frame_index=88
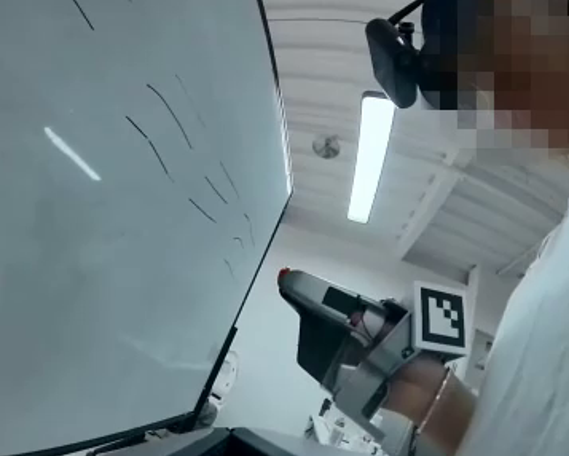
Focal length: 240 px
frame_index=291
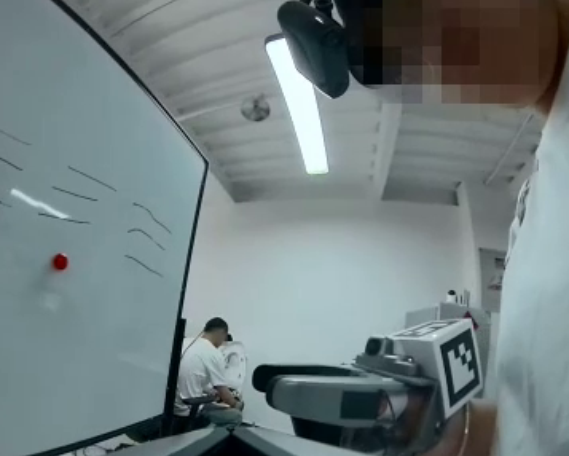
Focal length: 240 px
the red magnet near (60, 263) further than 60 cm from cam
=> no
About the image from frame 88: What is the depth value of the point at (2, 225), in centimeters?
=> 12.1
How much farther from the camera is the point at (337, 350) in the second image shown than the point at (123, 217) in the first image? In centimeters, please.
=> 196.3
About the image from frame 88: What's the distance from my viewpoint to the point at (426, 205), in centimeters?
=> 228.6
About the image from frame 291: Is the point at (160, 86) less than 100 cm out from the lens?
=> no
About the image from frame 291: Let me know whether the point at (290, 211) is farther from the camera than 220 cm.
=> yes
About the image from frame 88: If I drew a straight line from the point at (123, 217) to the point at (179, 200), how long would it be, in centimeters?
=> 11.1
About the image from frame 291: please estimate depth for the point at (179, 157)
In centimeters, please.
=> 75.0
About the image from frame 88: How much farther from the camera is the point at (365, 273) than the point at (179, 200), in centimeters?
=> 263.2
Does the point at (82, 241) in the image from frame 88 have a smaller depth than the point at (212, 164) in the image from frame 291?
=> yes
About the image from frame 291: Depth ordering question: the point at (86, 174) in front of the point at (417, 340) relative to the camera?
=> no
